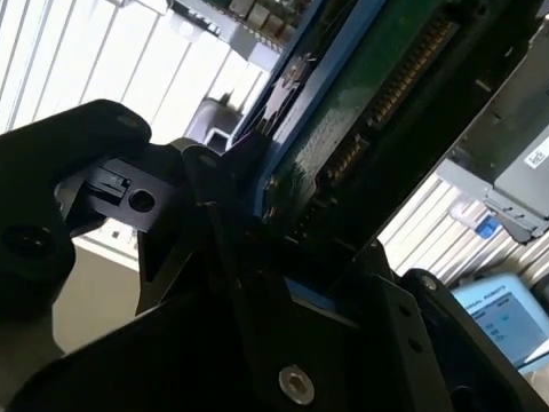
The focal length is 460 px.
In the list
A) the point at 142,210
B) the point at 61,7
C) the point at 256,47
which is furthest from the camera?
the point at 61,7

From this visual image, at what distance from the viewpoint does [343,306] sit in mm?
113

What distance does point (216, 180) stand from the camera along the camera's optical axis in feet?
0.37

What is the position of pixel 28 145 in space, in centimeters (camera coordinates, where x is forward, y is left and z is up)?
(8.6, 4.8, 1.2)

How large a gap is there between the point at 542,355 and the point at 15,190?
805 mm

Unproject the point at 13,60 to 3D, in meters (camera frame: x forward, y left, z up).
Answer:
(0.476, 0.282, 0.157)

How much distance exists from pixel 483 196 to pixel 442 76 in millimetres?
307

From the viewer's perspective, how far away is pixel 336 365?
8.7 cm

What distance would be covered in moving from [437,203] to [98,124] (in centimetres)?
52.6

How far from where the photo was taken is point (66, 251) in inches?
2.83

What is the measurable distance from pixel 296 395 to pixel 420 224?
1.811 feet

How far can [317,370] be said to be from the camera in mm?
73

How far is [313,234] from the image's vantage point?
0.11 meters

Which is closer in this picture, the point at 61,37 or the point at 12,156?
the point at 12,156

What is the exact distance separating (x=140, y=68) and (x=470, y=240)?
46.4cm

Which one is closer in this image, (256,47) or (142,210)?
(142,210)

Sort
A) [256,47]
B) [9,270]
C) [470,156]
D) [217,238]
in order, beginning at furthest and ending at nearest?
[470,156] > [256,47] > [217,238] > [9,270]

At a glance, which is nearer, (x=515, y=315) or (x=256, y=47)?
(x=256, y=47)

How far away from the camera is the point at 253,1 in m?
0.41

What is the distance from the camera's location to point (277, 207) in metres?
0.12

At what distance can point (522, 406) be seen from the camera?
0.09 m

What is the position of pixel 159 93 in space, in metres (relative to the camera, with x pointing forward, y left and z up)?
(0.496, 0.127, 0.125)

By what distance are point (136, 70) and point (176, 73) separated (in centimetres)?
4.3
